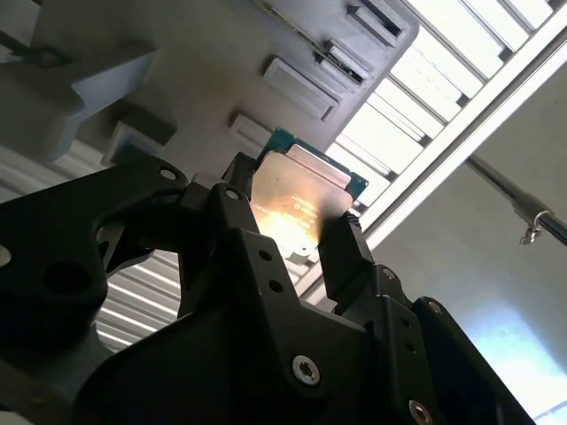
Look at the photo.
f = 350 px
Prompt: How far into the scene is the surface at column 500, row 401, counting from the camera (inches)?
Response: 3.3 in.

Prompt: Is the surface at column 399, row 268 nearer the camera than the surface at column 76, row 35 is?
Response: No.

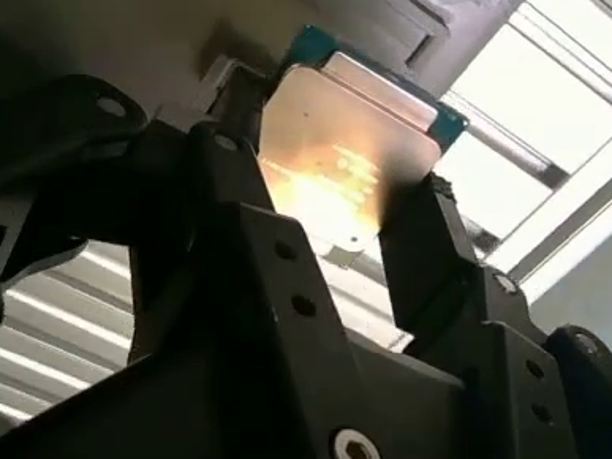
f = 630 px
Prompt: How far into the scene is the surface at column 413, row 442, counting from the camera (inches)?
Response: 3.1 in.

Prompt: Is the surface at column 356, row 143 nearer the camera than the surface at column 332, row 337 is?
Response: No.

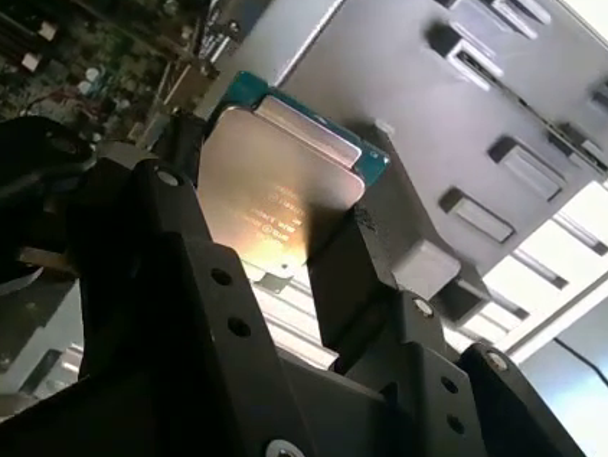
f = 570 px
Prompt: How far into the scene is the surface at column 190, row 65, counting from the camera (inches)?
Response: 8.4 in.

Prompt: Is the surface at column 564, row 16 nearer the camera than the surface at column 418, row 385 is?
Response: No.

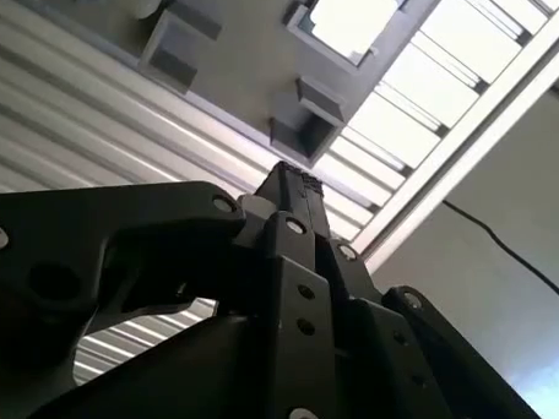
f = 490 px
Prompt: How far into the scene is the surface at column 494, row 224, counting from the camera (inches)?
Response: 56.1 in.

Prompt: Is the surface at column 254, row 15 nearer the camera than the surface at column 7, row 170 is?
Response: Yes.

